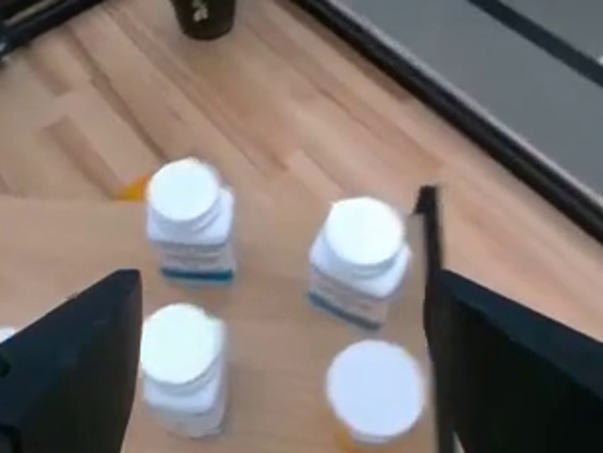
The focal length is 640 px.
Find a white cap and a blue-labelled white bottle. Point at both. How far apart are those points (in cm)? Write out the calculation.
White cap: pixel (374, 374), depth ≈ 30.1 cm
Blue-labelled white bottle: pixel (188, 198), depth ≈ 34.6 cm
Offset across the image ≈ 12.1 cm
Depth offset = 34.6 - 30.1 = 4.5 cm
Straight-line distance = √(offset across the image² + depth offset²) = √(12.1² + 4.5²) = 12.9 cm
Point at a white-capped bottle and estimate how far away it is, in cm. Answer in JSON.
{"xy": [184, 335], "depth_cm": 30.1}
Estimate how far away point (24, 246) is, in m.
0.43
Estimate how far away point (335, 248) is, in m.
0.32
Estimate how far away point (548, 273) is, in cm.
54.4
